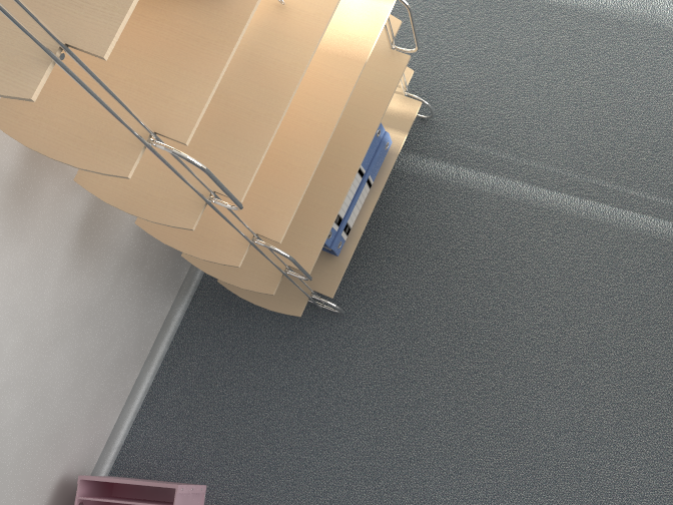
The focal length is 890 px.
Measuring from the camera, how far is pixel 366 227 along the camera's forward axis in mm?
2336

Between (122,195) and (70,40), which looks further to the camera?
(122,195)

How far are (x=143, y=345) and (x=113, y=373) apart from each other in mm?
122

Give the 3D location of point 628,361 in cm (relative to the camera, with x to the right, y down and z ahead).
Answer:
(71, 26, 212)

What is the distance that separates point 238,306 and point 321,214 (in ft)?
1.65

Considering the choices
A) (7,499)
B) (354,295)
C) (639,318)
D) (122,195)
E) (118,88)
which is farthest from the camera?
(354,295)

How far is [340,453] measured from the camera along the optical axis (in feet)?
7.21

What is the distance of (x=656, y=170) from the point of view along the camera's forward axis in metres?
2.22

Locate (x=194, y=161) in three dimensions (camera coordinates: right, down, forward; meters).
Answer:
(-0.19, -0.12, 1.25)

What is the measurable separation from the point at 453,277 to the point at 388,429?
1.37 feet

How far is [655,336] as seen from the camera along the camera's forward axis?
2.12 meters

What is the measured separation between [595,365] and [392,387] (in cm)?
50

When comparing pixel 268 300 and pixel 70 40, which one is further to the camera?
pixel 268 300

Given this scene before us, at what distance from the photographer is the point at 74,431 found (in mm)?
2118

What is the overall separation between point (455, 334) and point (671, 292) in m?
0.54

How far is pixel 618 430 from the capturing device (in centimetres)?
208

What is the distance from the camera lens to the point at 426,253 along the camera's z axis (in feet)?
7.50

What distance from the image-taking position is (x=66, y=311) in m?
1.90

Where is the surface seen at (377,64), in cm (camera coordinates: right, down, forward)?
(9, -43, 203)

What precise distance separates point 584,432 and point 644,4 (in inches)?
45.2

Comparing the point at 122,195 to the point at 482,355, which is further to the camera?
the point at 482,355

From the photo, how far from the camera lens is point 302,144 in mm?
1737

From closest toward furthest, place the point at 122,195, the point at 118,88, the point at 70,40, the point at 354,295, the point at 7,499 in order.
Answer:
the point at 70,40 → the point at 118,88 → the point at 122,195 → the point at 7,499 → the point at 354,295
